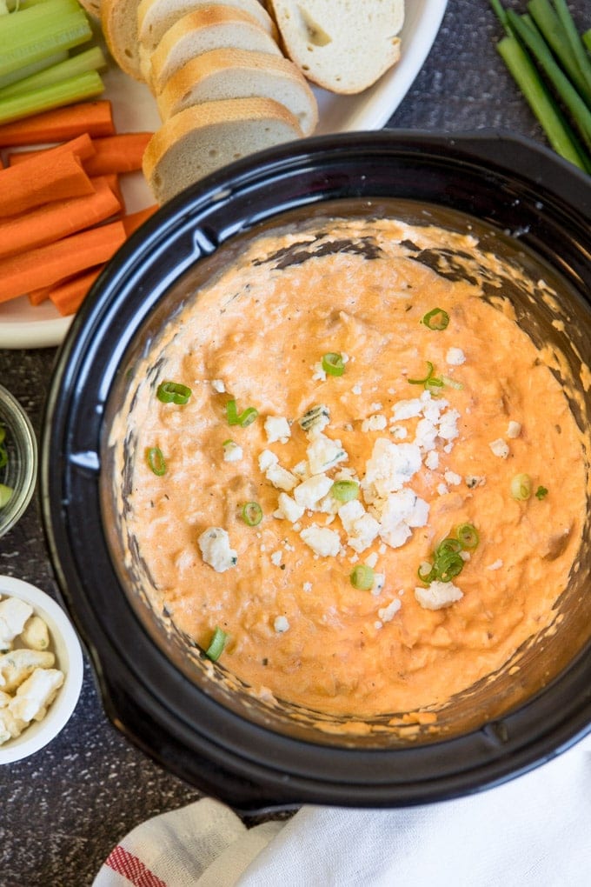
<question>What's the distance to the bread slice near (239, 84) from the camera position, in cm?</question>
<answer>61.8 centimetres</answer>
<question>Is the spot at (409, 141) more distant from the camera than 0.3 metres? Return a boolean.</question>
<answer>true</answer>
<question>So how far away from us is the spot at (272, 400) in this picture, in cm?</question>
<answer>59.4 centimetres</answer>
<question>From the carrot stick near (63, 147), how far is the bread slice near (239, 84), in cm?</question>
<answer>9.2 centimetres</answer>
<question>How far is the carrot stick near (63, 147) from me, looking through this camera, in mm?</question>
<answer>656 millimetres</answer>
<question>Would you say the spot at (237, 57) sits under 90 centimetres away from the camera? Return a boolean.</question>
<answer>true</answer>
